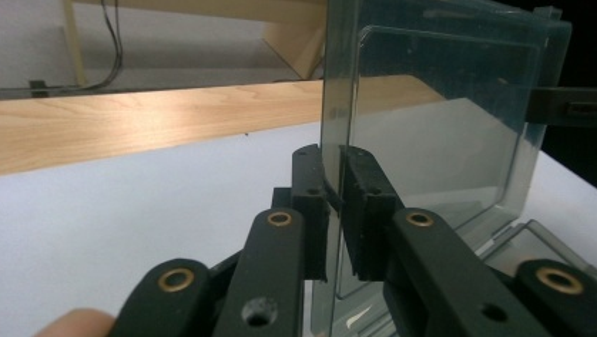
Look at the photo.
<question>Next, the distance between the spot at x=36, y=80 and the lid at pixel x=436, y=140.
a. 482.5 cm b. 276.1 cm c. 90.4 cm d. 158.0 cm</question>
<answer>d</answer>
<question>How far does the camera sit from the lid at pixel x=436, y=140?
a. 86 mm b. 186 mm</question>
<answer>b</answer>
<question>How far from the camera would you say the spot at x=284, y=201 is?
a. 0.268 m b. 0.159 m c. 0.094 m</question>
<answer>c</answer>
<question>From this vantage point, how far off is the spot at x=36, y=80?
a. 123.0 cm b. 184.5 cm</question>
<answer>a</answer>
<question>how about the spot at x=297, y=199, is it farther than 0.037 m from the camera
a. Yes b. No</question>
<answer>a</answer>
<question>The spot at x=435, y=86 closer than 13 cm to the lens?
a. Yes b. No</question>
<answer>b</answer>
